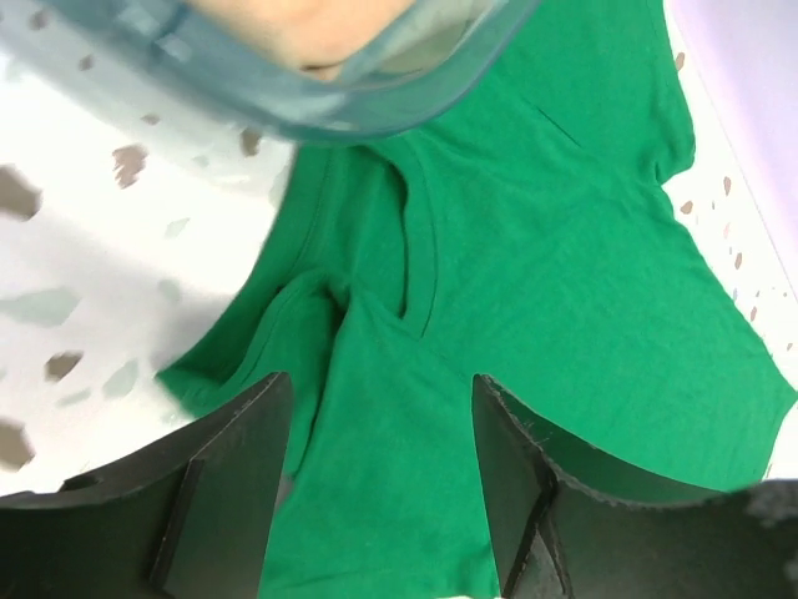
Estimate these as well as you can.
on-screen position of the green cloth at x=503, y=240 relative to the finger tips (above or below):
above
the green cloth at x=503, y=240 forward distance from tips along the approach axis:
14.4 centimetres
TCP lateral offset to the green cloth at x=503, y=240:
6.7 centimetres right
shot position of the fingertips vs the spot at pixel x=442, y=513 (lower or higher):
higher
